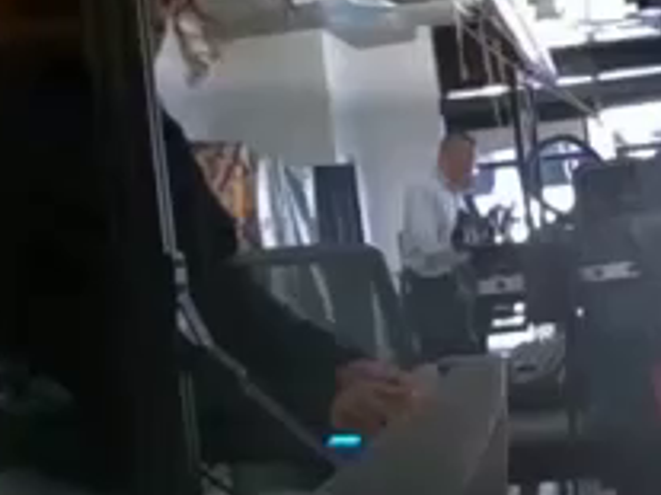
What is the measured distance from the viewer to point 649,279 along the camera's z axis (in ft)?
1.89

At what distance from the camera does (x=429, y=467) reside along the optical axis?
7.9 cm

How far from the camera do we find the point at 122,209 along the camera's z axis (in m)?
0.80

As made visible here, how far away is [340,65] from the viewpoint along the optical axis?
5.25 metres

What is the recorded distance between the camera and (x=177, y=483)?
82.9cm

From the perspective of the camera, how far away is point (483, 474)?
0.272 feet

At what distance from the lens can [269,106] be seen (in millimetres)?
5248

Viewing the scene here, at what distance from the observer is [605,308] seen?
602 mm

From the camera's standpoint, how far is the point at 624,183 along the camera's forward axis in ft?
2.10
